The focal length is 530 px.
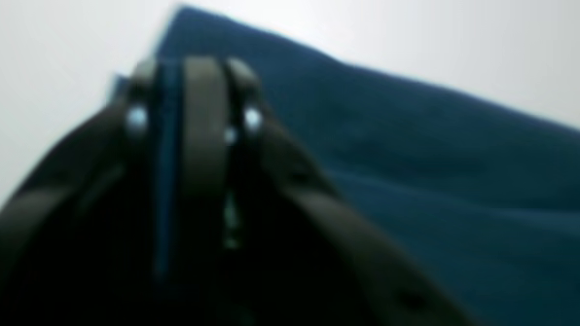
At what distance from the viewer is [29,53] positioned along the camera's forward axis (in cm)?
18.4

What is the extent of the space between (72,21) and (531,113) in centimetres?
16.4

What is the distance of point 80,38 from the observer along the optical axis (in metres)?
0.187

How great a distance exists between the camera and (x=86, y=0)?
193 millimetres

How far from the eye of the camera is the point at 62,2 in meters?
0.191

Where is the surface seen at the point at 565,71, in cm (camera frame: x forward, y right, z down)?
(20.1, 9.1, -3.2)

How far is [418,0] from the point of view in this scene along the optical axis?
20.6 cm

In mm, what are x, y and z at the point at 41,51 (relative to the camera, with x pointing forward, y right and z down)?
(184, -94, -42)

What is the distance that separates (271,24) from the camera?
0.647 ft

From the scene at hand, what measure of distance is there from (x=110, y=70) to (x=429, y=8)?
0.120 meters

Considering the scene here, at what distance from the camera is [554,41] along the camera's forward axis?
0.205m

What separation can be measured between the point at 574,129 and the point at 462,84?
36mm

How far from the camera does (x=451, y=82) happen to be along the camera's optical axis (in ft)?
0.644

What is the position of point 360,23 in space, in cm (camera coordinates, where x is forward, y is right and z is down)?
(20.1, 2.5, -5.1)

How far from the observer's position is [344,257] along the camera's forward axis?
0.074m
